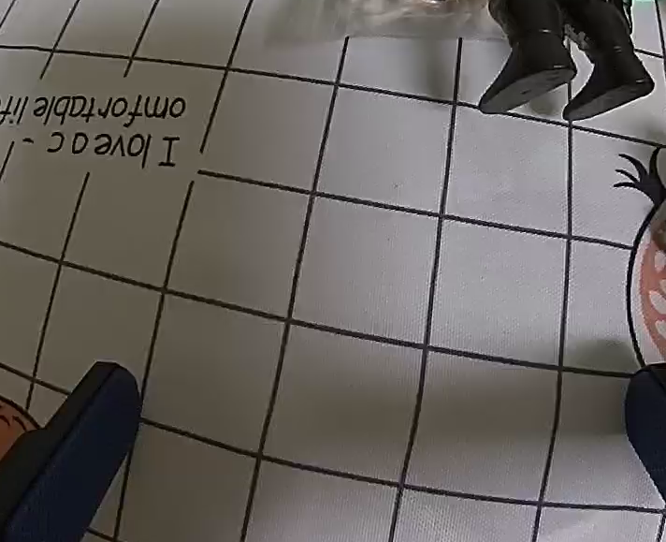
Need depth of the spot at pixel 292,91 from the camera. 0.13 m.
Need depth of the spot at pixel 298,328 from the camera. 0.12 m.
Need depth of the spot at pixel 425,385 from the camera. 0.11 m.
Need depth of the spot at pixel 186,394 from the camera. 0.12 m.
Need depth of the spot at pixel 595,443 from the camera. 0.11 m.
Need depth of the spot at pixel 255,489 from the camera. 0.11 m.
